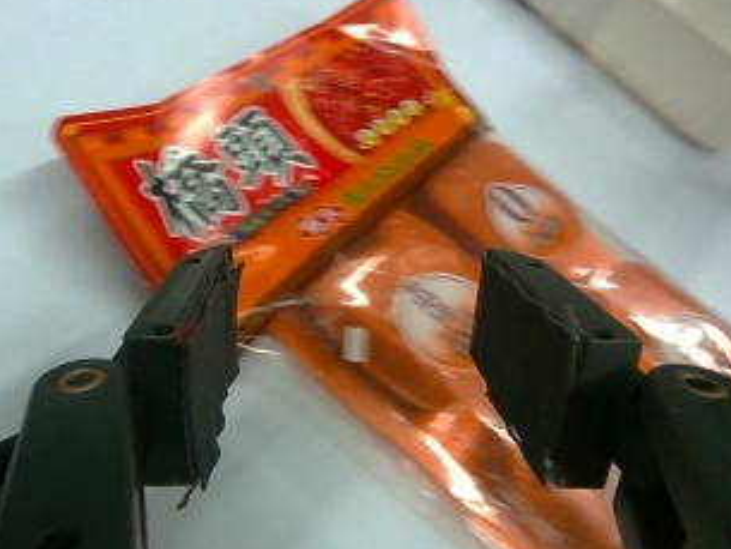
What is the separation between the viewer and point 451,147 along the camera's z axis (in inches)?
8.69

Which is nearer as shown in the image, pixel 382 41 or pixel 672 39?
pixel 382 41

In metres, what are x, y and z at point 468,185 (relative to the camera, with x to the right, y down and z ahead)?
(0.039, -0.034, 0.205)

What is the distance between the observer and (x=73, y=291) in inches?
5.71

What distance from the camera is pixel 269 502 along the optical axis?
0.450 ft

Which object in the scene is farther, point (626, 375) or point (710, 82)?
point (710, 82)

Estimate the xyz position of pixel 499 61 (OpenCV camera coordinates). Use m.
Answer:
(0.077, -0.124, 0.311)

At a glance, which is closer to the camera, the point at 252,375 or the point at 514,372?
the point at 514,372

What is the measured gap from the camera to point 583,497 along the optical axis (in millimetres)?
150

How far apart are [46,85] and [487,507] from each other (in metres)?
0.206

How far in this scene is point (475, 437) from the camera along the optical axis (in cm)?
15.0

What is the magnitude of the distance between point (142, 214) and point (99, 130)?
0.101 feet

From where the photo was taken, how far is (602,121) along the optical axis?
12.51 inches

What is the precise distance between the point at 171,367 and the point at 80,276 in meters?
0.099

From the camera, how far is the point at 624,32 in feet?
1.070

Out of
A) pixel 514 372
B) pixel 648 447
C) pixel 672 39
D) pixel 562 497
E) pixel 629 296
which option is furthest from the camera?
pixel 672 39

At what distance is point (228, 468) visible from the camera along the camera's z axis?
5.40 inches

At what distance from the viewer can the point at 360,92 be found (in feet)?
0.720

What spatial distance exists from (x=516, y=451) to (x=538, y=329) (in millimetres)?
79

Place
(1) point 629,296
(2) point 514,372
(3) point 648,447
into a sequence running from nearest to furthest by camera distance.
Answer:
(3) point 648,447, (2) point 514,372, (1) point 629,296

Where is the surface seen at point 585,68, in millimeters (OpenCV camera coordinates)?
(140, -132, 347)

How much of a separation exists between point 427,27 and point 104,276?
0.783 ft

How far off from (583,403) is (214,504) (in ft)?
0.318
